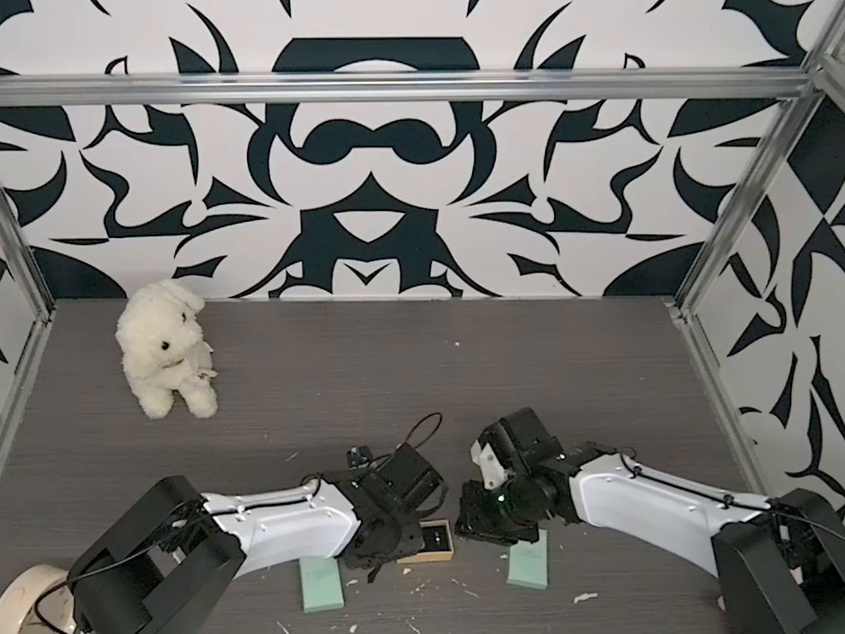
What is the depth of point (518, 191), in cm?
110.3
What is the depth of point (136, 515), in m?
0.522
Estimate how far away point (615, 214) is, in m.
1.135
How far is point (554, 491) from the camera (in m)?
0.687
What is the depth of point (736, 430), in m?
1.116
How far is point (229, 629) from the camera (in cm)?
87.2
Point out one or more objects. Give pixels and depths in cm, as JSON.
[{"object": "white plush bunny", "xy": [164, 353], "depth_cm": 94.5}]
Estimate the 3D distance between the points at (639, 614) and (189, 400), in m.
0.704
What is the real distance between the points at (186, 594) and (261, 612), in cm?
43.3
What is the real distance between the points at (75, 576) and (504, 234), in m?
0.902
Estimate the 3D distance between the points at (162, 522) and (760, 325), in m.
1.005
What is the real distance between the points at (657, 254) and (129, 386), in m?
0.927
